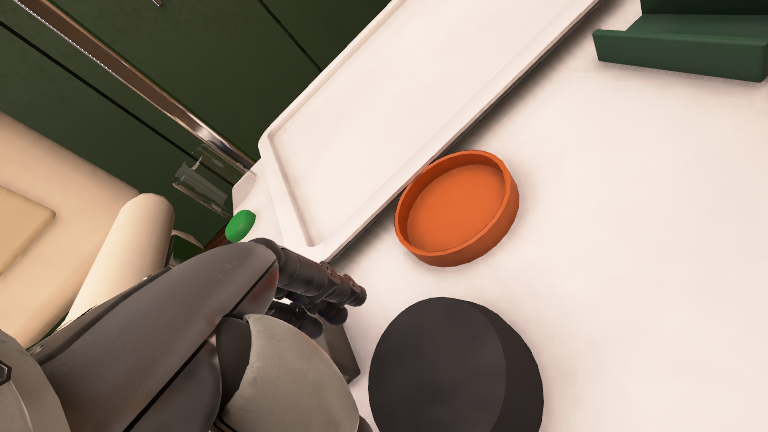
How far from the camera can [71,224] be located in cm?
86.6

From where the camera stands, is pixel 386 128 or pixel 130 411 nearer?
pixel 130 411

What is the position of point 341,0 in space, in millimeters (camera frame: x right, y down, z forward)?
(-260, -1318, 2080)

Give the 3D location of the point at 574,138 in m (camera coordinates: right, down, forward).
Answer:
(0.145, -0.059, 0.259)

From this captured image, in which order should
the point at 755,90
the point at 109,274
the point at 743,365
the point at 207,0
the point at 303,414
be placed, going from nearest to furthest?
the point at 303,414 → the point at 743,365 → the point at 755,90 → the point at 109,274 → the point at 207,0

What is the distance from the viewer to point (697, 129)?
0.208m

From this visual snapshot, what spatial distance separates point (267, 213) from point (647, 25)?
48.4 centimetres

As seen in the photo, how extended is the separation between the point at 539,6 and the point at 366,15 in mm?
2104

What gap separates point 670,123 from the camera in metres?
0.220

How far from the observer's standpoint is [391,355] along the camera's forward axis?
0.661 ft

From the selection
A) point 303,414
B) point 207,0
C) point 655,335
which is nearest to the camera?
point 303,414

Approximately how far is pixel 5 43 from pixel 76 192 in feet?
4.973

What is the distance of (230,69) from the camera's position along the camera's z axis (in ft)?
6.669

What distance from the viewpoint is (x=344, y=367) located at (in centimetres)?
24.4

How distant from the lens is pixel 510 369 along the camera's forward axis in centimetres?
16.4

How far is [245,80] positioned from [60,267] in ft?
5.027

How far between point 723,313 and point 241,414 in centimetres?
20.5

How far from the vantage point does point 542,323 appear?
0.200 meters

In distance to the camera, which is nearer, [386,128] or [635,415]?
[635,415]

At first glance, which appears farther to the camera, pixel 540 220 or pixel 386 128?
pixel 386 128

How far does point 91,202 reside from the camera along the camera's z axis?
2.853ft

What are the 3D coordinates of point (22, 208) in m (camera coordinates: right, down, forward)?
(-0.848, -0.018, 0.798)

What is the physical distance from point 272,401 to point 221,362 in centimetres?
1.3
